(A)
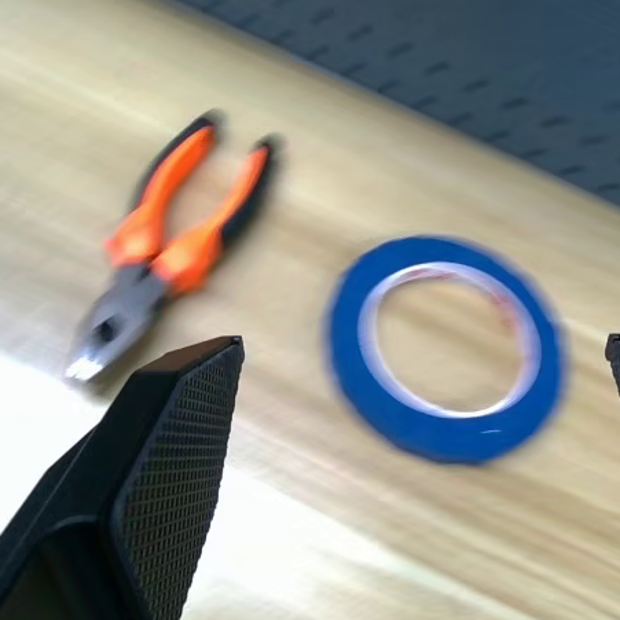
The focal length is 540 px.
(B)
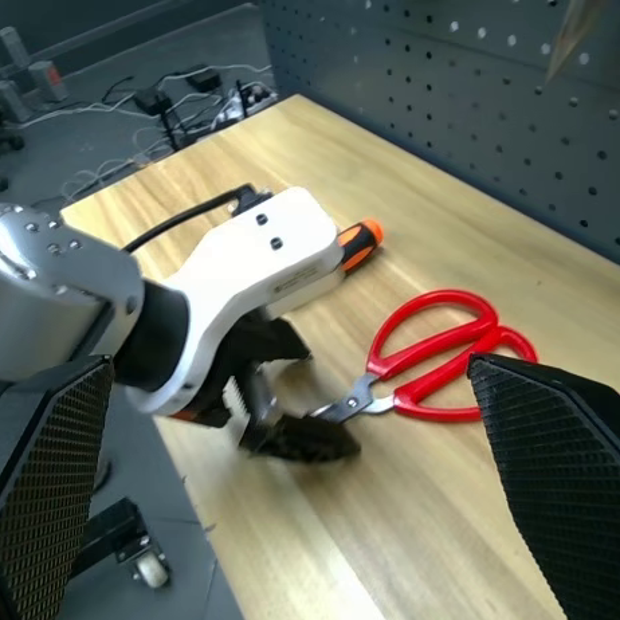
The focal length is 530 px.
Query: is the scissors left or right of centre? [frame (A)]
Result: left
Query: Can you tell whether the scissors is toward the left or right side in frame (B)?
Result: right
